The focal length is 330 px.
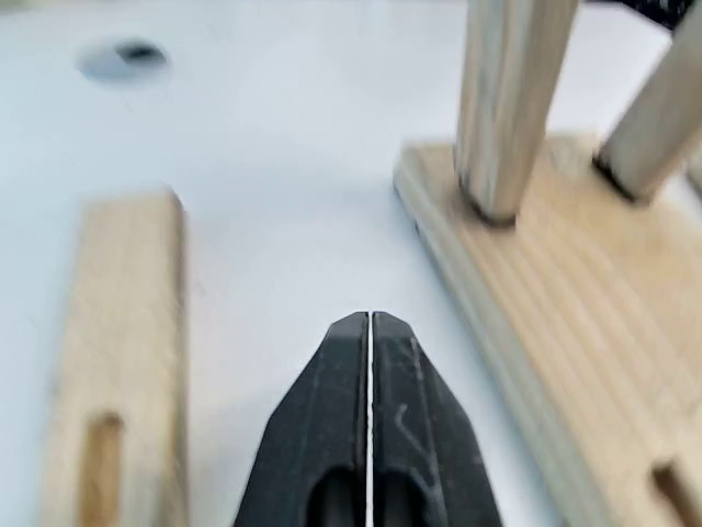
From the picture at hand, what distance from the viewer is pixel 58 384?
0.106 metres

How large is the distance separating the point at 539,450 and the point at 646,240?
0.117 meters

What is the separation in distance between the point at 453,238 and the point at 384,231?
1.77 inches

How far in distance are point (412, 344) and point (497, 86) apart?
10.2 centimetres

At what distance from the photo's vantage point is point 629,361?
122 mm

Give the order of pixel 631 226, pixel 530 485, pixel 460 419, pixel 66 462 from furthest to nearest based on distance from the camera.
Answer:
pixel 631 226, pixel 530 485, pixel 66 462, pixel 460 419

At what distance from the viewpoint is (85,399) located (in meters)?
0.104

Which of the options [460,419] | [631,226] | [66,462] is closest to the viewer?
[460,419]

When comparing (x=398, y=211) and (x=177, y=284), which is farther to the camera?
(x=398, y=211)

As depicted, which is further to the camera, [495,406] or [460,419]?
[495,406]

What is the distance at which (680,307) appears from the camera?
139 mm

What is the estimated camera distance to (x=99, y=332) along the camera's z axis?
0.116m

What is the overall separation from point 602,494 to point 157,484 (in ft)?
0.425

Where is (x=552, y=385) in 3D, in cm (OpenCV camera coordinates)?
(6.5, 3.3, 11.4)

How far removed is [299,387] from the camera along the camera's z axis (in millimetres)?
66

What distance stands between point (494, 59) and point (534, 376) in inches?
4.35

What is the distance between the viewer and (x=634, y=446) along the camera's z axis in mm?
106

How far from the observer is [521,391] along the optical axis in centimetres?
12.3

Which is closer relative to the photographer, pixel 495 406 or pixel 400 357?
pixel 400 357

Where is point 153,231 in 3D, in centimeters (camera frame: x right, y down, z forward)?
(-8.9, -2.4, 14.2)

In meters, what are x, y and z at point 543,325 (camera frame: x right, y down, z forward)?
(0.069, 0.014, 0.127)

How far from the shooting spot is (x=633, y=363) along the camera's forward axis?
12.1 cm

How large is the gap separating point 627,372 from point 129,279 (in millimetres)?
188
